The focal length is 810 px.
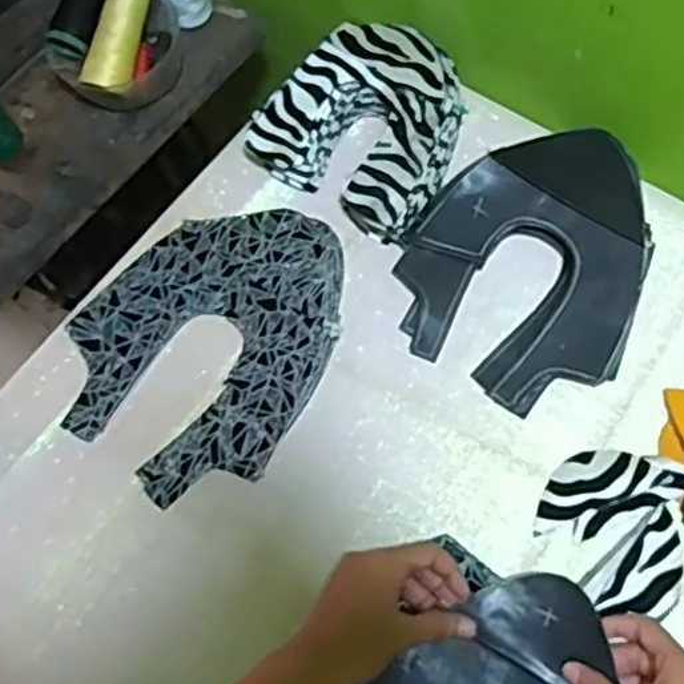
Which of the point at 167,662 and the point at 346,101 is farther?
the point at 346,101

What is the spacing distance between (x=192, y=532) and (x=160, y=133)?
0.382 metres

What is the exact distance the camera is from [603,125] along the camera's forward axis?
0.639 metres

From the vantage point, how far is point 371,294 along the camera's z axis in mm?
672

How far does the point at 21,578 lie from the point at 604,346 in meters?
0.466

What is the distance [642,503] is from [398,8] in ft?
1.534

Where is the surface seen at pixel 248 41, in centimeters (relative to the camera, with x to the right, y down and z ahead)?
(-9.4, -30.9, 81.0)

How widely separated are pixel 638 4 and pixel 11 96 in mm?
589

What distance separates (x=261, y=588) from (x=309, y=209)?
31.7cm

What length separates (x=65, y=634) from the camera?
2.033 ft

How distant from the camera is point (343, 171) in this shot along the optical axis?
724mm

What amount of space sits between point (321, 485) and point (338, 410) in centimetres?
5.9

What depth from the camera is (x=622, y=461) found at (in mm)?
595

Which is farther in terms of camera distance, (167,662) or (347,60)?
(347,60)

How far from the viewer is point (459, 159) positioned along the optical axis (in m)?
0.724

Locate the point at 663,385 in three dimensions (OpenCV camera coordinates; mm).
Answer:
(250, 32, 612)

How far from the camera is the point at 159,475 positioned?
2.114 feet

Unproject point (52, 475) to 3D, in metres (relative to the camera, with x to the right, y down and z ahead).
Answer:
(-0.218, 0.098, 0.659)

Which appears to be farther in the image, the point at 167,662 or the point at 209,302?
the point at 209,302

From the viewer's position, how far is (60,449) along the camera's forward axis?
66.3 centimetres

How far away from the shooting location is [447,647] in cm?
56.0
